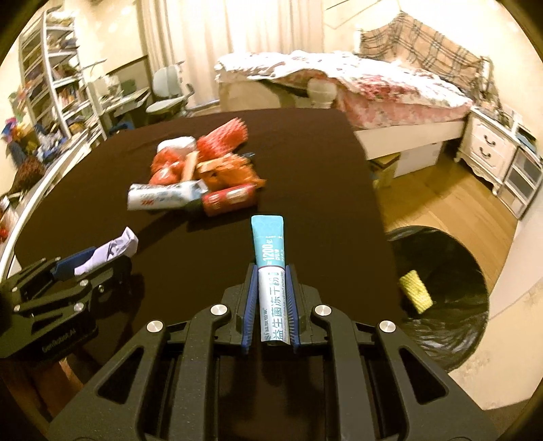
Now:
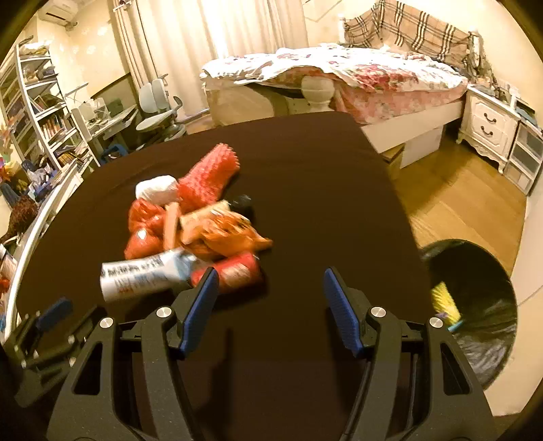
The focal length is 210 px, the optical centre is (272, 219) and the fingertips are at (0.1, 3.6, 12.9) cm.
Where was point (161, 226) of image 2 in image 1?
[181, 168]
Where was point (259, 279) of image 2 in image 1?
[253, 202]
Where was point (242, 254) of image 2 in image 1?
[243, 184]
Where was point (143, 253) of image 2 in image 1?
[164, 182]
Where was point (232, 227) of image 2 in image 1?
[239, 165]
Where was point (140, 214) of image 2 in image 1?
[164, 159]
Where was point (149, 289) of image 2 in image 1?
[166, 204]
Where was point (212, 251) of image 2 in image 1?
[220, 181]
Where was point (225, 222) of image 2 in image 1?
[235, 161]
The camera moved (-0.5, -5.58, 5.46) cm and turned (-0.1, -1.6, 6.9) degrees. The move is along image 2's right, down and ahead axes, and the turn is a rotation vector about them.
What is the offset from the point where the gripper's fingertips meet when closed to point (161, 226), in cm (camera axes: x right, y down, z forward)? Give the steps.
Same point in image 1: (181, 168)
Lens distortion: too large to triangulate
Depth ≈ 18.2 cm
Right of the camera ≈ -10.7 cm
Down from the camera ≈ 0.7 cm
Offset = (right, down, depth) − fingertips = (-10.7, 0.7, 18.2) − (0.1, 3.6, 12.9) = (-10.8, -2.9, 5.3) cm
Between the fingers? no
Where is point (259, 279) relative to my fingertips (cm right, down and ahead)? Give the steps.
Same point in image 1: (253, 202)
Lens distortion: small
Without the rotation = (253, 202) rotated by (0.1, 1.6, -6.9) degrees = (257, 204)
Shift in y = 204 − 279 = -75 px
Pixels from centre = 204 − 219 = -15 px
Depth = (focal length × move down − pixels from centre × move ahead) / shift = (210 × (-5.58) − (-15) × 5.46) / (-75) = (-1171.8 − (-81.9)) / (-75) = -1089.9 / (-75) = 14.5 cm
Right of the camera ≈ -1.0 cm
Down from the camera ≈ 4.3 cm
Offset = (right, down, depth) − fingertips = (-1.0, 4.3, 14.5) − (0.1, 3.6, 12.9) = (-1.1, 0.7, 1.6) cm
Between the fingers? maybe
